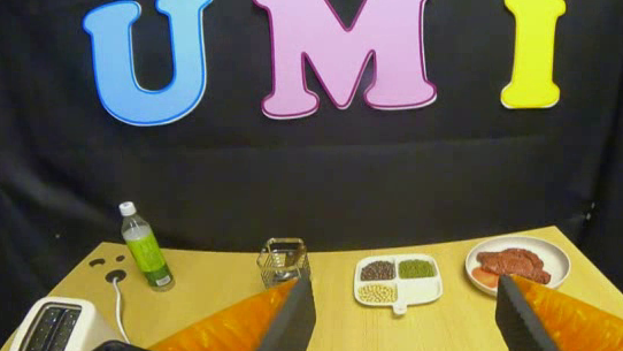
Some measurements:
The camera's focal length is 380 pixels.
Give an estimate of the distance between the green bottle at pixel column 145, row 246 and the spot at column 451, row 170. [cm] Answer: 67.1 centimeters.
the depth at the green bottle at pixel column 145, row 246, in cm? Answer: 68.1 centimeters.
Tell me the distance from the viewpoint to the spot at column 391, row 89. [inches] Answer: 29.0 inches.
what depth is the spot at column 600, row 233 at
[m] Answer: 0.840 meters.
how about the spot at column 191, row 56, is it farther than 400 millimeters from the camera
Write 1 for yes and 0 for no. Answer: 1
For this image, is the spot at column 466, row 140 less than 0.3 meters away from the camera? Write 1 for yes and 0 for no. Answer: 0
